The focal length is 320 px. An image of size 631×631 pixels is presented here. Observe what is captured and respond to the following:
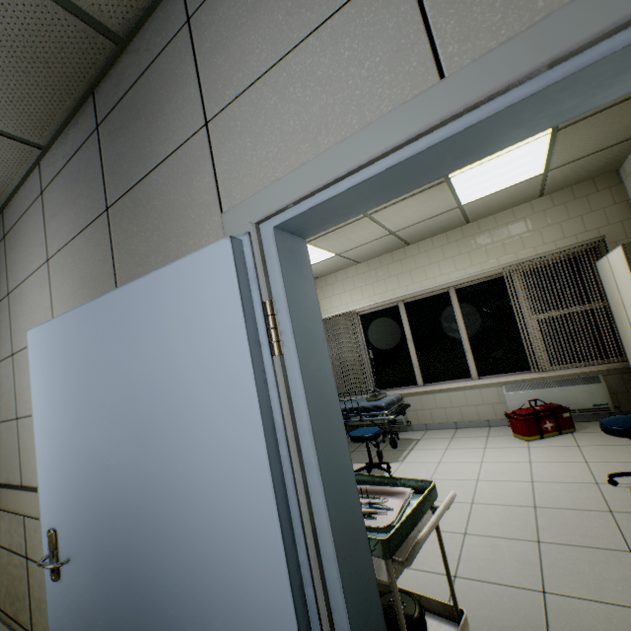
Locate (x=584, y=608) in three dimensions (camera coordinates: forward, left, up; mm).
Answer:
(1714, -1459, -1593)

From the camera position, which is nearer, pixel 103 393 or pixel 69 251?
pixel 103 393

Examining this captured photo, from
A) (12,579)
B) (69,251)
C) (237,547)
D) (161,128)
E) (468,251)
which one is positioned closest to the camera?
(237,547)

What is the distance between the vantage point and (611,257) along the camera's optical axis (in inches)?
140

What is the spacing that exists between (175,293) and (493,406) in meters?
5.39

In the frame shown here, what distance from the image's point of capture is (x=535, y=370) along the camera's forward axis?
183 inches

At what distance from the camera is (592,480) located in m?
2.94

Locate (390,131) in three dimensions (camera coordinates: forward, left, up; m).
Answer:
(0.82, -0.20, 0.48)

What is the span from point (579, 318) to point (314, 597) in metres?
5.38

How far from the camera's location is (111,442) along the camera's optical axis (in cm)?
129

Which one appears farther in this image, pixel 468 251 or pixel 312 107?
pixel 468 251

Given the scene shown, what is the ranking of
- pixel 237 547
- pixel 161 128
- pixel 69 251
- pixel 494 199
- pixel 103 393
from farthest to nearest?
1. pixel 494 199
2. pixel 69 251
3. pixel 161 128
4. pixel 103 393
5. pixel 237 547

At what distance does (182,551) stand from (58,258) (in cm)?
189

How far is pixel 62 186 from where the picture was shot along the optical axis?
6.49ft

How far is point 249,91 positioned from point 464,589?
294 centimetres

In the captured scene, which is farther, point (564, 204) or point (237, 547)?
point (564, 204)

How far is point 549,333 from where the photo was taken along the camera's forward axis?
479cm

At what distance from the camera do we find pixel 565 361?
4.68m

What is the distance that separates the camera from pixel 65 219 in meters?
1.95

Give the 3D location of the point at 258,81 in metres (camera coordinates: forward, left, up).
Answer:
(1.10, 0.20, 0.82)

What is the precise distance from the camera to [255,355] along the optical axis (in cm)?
100

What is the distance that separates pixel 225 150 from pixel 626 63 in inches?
44.3

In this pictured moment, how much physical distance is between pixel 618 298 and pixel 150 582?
503cm
